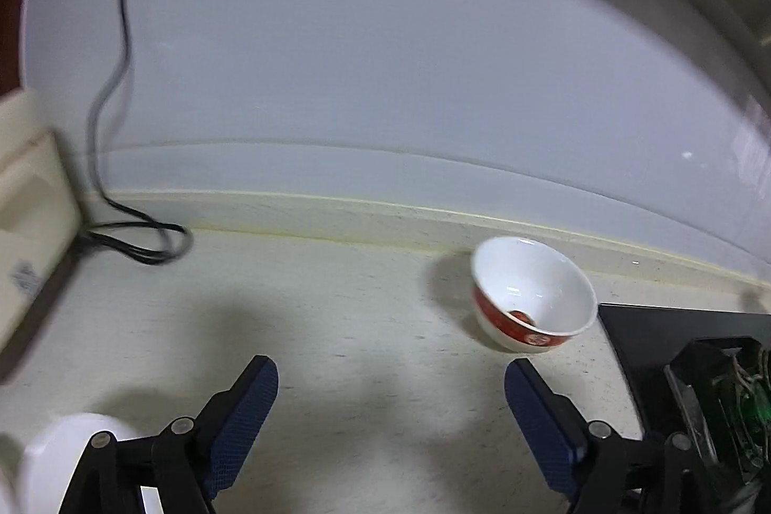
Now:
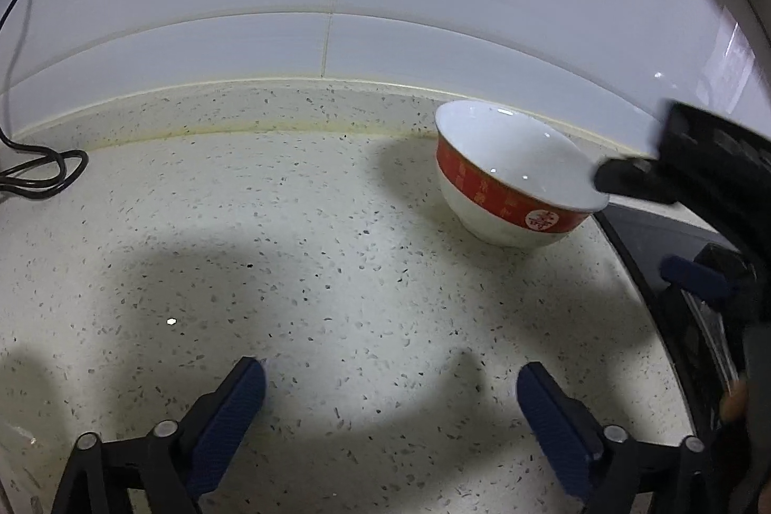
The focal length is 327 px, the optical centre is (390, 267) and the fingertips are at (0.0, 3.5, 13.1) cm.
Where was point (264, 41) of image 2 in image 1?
[348, 171]
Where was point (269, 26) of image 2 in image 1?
[353, 160]
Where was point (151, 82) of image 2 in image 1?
[250, 185]
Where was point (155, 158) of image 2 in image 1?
[252, 248]
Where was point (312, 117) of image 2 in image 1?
[383, 236]
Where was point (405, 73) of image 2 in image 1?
[461, 202]
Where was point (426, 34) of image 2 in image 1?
[477, 174]
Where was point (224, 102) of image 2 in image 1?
[314, 215]
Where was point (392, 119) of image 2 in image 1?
[447, 240]
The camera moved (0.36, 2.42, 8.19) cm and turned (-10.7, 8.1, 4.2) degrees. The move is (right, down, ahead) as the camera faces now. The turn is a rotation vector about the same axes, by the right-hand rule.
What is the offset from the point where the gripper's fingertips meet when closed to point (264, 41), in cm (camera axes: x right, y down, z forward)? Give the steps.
Match in image 1: (348, 171)
Lens distortion: too large to triangulate
Estimated depth ~ 17.6 cm
Right of the camera ~ -8.9 cm
Down from the camera ~ -15.9 cm
From the fingertips = (right, down, depth) - fingertips = (-8.9, -15.9, 17.6) - (0.0, 3.5, 13.1) = (-8.9, -19.4, 4.5) cm
Would closing now pinch that exact spot? no
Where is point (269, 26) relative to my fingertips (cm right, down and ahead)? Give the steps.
Match in image 1: (353, 160)
Lens distortion: too large to triangulate
Estimated depth ~ 16.8 cm
Right of the camera ~ -8.4 cm
Down from the camera ~ -16.7 cm
From the fingertips = (right, down, depth) - fingertips = (-8.4, -16.7, 16.8) - (0.0, 3.5, 13.1) = (-8.4, -20.2, 3.7) cm
Would closing now pinch that exact spot? no
